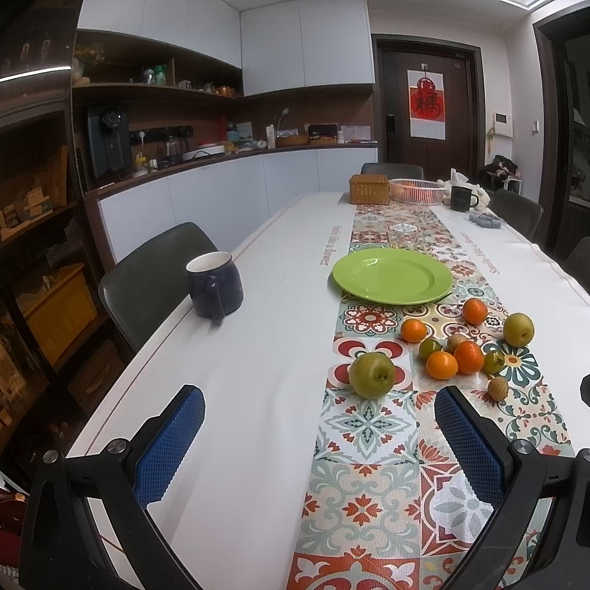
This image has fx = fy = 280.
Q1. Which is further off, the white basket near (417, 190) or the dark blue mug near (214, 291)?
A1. The farther one is the white basket.

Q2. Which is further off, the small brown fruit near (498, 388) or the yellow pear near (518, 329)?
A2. The farther one is the yellow pear.

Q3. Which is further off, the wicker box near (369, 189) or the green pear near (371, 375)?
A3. The farther one is the wicker box.

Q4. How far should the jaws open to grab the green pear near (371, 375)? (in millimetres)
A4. I'd estimate 49 millimetres.

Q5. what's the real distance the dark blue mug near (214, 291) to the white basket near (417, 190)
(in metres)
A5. They're about 0.923 metres apart.

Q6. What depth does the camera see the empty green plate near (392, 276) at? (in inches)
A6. About 19.8 inches.

